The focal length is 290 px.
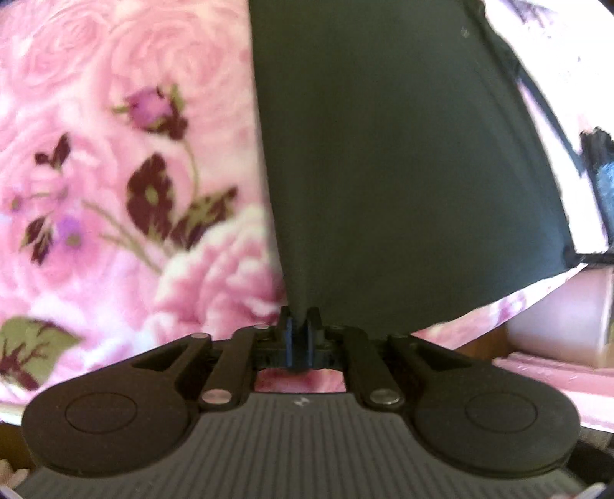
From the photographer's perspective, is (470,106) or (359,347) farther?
(470,106)

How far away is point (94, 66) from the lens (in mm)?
126

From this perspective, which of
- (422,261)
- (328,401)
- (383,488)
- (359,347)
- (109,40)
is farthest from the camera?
(422,261)

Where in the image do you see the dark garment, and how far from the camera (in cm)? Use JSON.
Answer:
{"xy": [403, 172], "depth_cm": 22.2}

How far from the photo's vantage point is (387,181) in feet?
0.705

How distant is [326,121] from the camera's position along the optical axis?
194 mm

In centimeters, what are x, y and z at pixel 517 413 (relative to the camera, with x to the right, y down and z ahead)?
(4.8, 3.7, 4.5)

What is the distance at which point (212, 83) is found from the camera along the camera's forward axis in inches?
6.55

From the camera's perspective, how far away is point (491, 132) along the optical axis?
27.6cm

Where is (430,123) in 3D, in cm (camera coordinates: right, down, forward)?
(11.7, -11.9, 23.7)

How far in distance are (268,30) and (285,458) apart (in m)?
0.264

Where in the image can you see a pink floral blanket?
(114, 172)

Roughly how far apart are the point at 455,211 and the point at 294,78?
18.1cm

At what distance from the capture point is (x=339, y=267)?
0.622 feet

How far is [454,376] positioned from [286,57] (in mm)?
229

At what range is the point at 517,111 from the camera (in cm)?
31.6

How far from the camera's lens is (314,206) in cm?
18.5

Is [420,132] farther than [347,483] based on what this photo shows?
Yes

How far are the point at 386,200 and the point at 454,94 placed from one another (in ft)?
0.559
